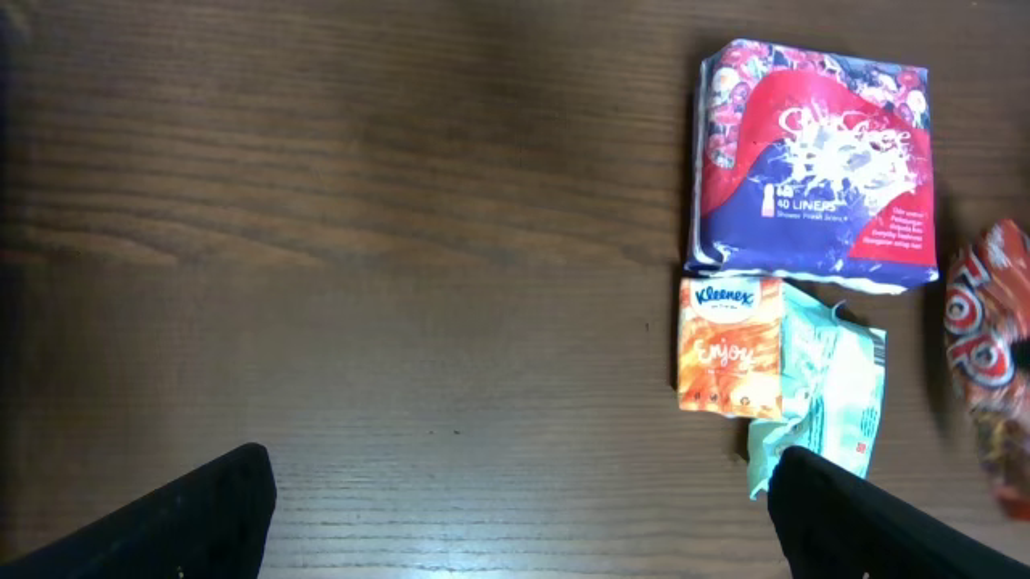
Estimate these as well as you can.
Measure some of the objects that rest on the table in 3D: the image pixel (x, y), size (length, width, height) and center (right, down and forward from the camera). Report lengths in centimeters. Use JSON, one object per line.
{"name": "orange tissue packet", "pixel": [729, 328], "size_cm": [7.6, 5.5, 3.2], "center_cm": [11.8, 3.2, 29.7]}

